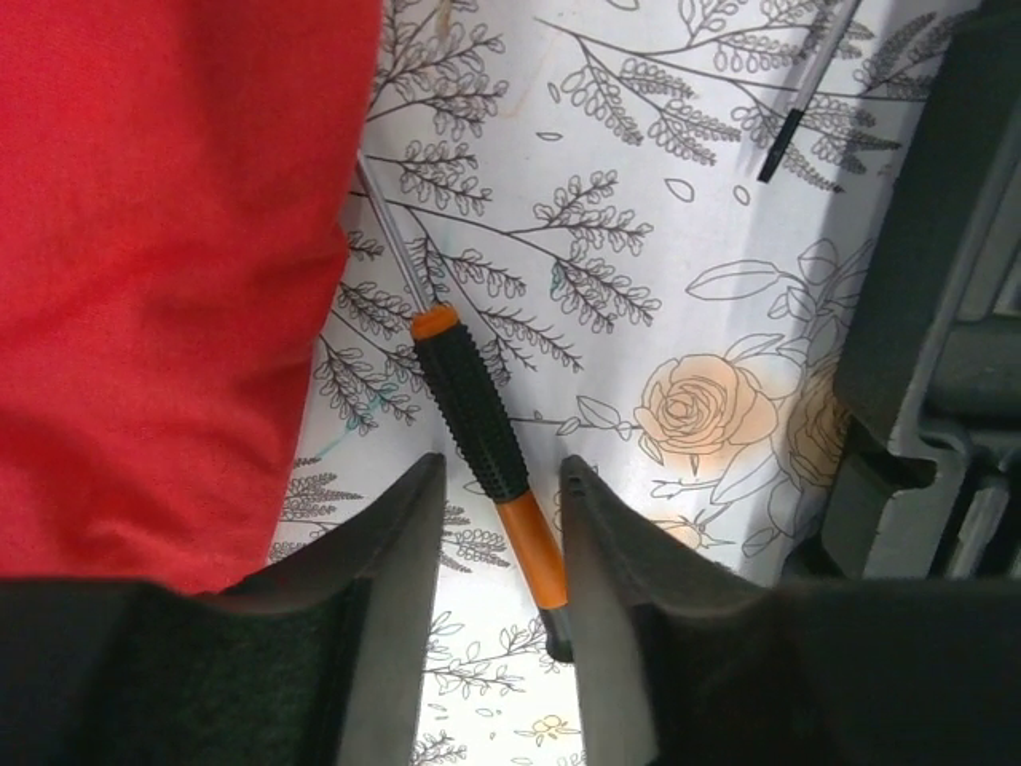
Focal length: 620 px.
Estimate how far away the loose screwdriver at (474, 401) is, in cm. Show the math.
Actual size ~ 1.3 cm
Endpoints: (443, 416), (498, 391)
Size in pixels = sqrt((498 - 443)**2 + (416 - 391)**2) = 60 px
Depth = focal length * actual size / size in pixels = 620 * 1.3 / 60 = 13.4 cm
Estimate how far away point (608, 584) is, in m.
0.08
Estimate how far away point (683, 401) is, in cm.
14.5
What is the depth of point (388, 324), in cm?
13.6
